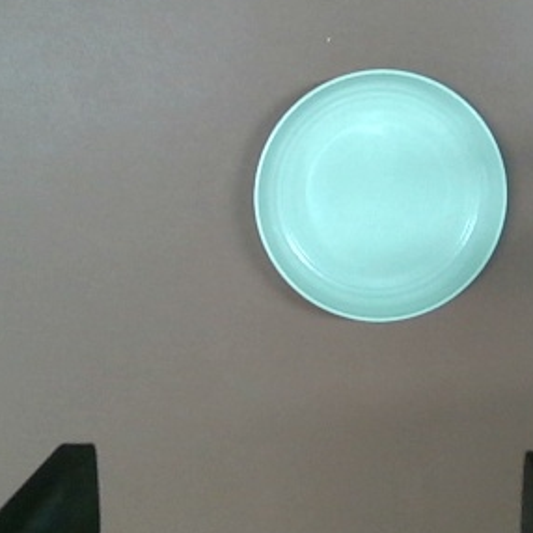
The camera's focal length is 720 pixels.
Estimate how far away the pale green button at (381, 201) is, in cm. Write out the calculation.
Actual span ≈ 18.1 cm
Edges: (381, 69), (381, 321)
Span in pixels = 321 - 69 = 252 px
Depth = focal length * actual span / span in pixels = 720 * 18.1 / 252 = 51.7 cm
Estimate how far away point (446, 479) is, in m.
0.565
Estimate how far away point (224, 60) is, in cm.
51.5
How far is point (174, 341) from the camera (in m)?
0.547
